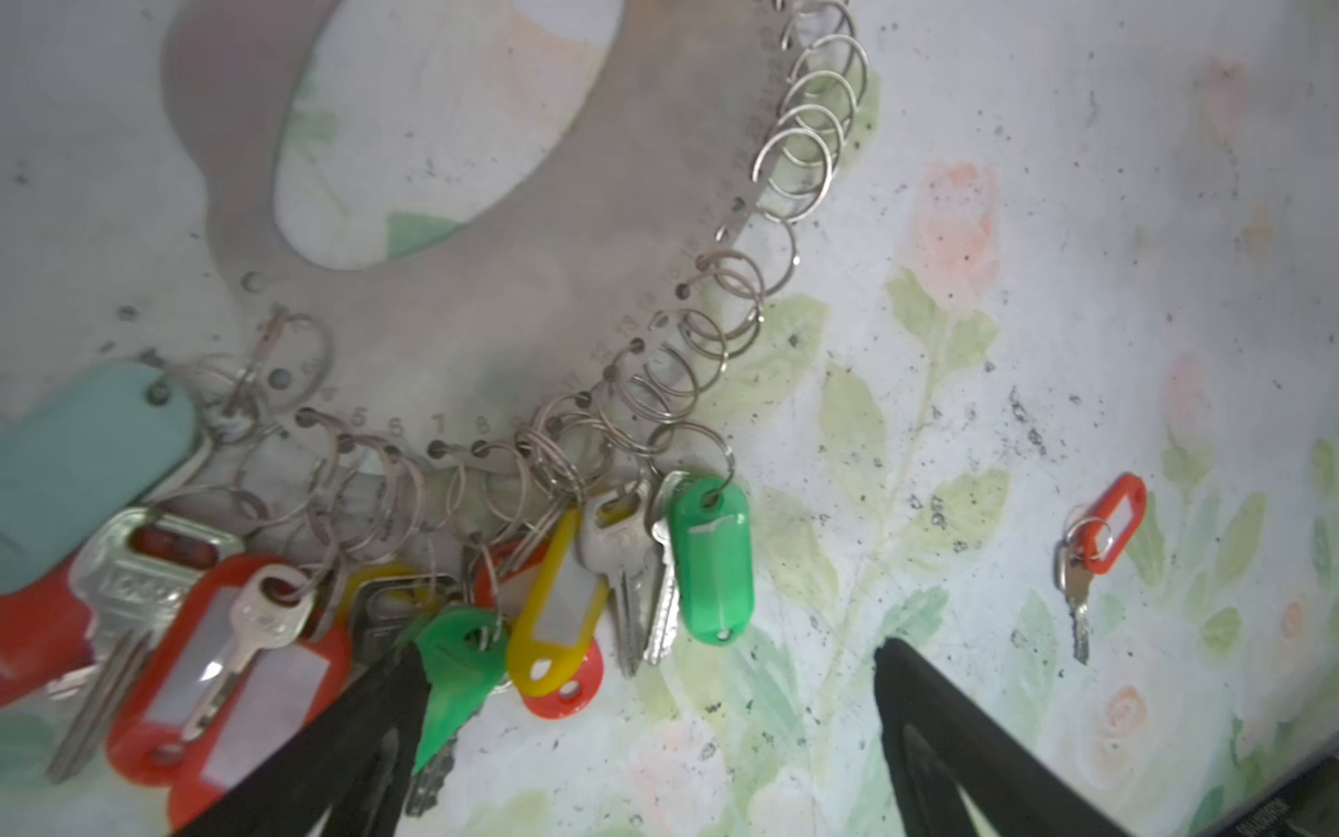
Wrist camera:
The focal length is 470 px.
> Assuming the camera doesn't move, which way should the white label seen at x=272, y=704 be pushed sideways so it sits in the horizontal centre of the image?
Right
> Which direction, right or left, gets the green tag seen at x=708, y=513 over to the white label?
Left
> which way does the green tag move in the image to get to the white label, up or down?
Down
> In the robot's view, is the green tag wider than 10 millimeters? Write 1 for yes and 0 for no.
1
